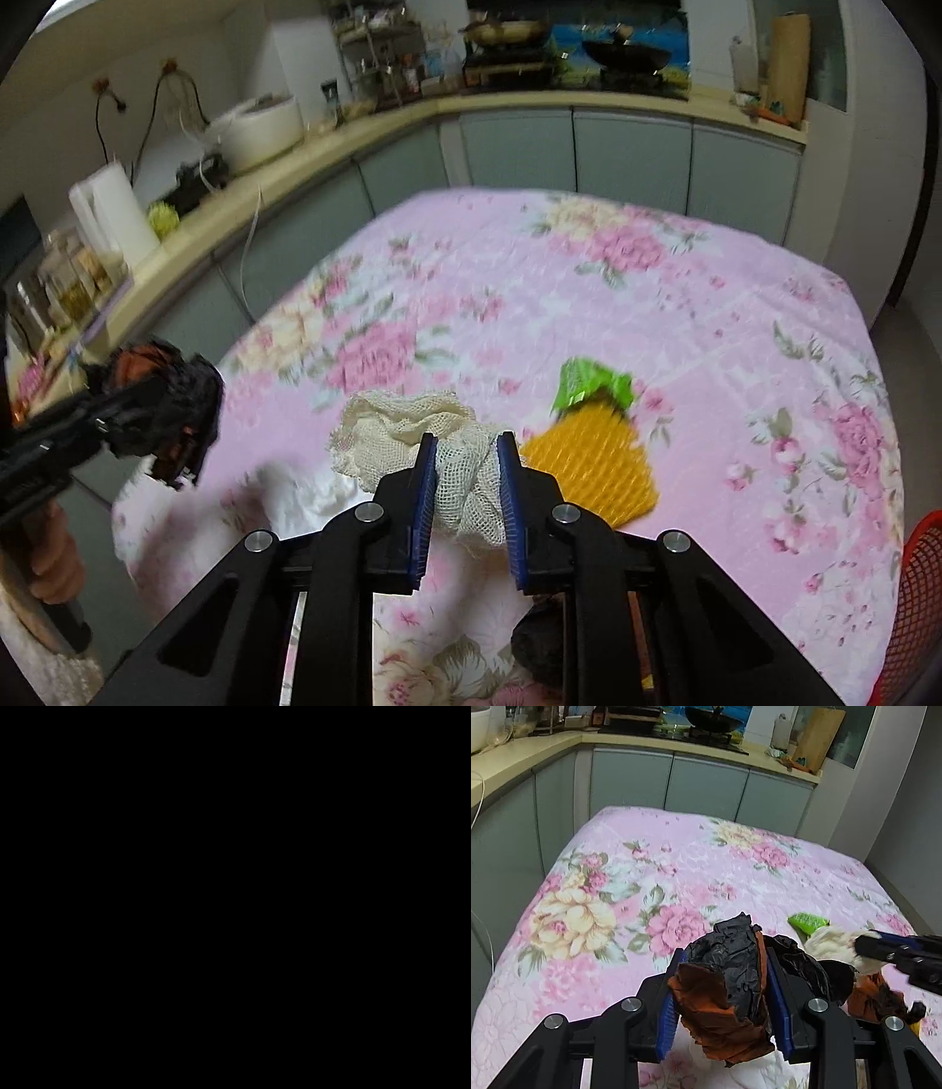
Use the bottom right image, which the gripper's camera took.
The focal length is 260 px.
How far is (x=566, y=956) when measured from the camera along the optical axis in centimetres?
23.3

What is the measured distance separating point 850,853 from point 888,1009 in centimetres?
119.8

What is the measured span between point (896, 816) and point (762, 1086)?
2717 mm

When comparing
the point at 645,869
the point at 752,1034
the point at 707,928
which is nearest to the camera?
the point at 752,1034

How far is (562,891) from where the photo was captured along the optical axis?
11.60 inches

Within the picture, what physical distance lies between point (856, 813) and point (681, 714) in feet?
3.908

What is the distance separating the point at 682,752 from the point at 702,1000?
117.0cm

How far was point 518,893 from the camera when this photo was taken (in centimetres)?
60.6

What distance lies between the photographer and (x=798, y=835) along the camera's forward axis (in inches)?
54.20

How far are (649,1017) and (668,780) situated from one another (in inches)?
46.49

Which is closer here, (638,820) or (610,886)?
(610,886)

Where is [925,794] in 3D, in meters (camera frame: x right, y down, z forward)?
(1.966, -0.928, 1.587)

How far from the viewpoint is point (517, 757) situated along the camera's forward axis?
0.471 m

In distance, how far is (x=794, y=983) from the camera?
84 millimetres

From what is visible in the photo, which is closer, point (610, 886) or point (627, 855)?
point (610, 886)

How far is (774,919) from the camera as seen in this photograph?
353 millimetres

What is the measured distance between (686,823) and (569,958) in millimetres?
349

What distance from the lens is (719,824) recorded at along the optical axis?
535mm

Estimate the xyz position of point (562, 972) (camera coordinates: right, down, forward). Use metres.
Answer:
(-0.142, 0.073, 0.219)

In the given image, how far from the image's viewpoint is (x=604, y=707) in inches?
45.20

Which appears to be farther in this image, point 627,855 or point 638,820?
point 638,820

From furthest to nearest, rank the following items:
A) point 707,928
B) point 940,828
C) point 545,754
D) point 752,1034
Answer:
point 940,828
point 545,754
point 707,928
point 752,1034

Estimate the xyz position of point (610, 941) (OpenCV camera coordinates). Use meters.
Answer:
(-0.103, 0.047, 0.265)
